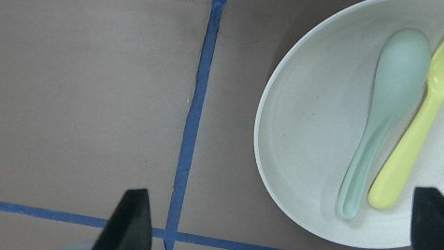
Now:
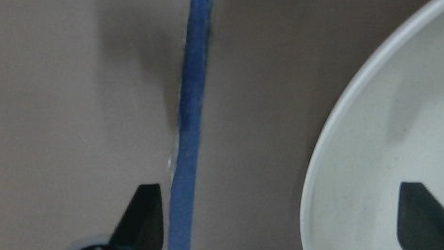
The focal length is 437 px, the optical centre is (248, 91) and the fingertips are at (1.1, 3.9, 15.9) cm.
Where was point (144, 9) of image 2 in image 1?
[187, 14]
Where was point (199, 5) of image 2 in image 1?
[214, 16]
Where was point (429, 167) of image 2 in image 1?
[331, 121]
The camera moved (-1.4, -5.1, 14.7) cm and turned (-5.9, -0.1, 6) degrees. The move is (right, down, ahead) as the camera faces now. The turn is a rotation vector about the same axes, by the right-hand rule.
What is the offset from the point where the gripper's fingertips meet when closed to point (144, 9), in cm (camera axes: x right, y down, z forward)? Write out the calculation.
Match in image 1: (187, 14)
Lens distortion: small
Corrected for the turn = (187, 14) rotated by (5.9, 0.1, -6) degrees = (176, -26)
Disparity in y = -26 - 9 = -35 px
Pixels from centre = -26 - 91 = -117 px
Depth = (focal length * move down - pixels from centre * move ahead) / disparity = (437 * (-5.1) - (-117) * 14.7) / (-35) = (-2228.7 - (-1719.9)) / (-35) = -508.8 / (-35) = 14.5 cm
Right of the camera = (x - centre x) * depth / focal length = (144 - 248) * 14.5 / 437 = -3.5 cm
Down from the camera = (y - centre y) * depth / focal length = (9 - 91) * 14.5 / 437 = -2.7 cm
From the fingertips = (right, down, depth) - fingertips = (-3.5, -2.7, 14.5) - (1.1, 3.9, 15.9) = (-4.6, -6.6, -1.4) cm
Is that point where the fingertips would close? no
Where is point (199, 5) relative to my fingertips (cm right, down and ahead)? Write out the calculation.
Match in image 1: (214, 16)
Lens distortion: small
Corrected for the turn = (214, 16) rotated by (5.9, 0.1, -6) degrees = (204, -27)
Disparity in y = -27 - 5 = -32 px
Pixels from centre = -27 - 91 = -118 px
Depth = (focal length * move down - pixels from centre * move ahead) / disparity = (437 * (-5.1) - (-118) * 14.7) / (-32) = (-2228.7 - (-1734.6)) / (-32) = -494.1 / (-32) = 15.4 cm
Right of the camera = (x - centre x) * depth / focal length = (199 - 248) * 15.4 / 437 = -1.7 cm
Down from the camera = (y - centre y) * depth / focal length = (5 - 91) * 15.4 / 437 = -3.0 cm
From the fingertips = (right, down, depth) - fingertips = (-1.7, -3.0, 15.4) - (1.1, 3.9, 15.9) = (-2.8, -6.9, -0.5) cm
Is that point where the fingertips would close? no
